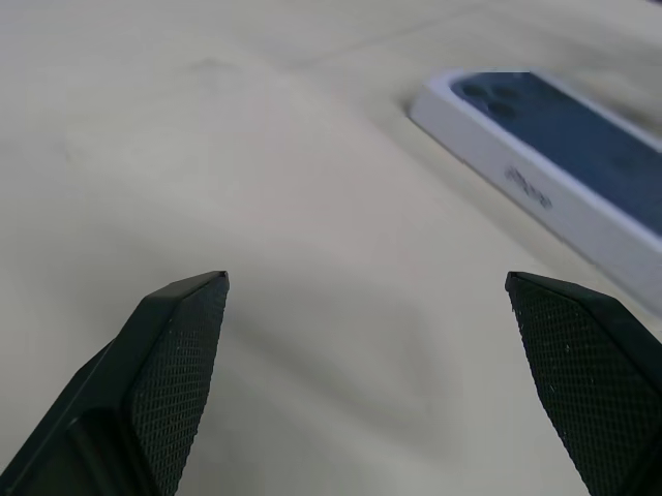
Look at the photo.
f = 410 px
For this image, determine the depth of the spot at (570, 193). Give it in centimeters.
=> Approx. 20 cm
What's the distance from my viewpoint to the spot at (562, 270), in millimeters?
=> Approx. 203 mm
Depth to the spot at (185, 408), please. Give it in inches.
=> Approx. 3 in
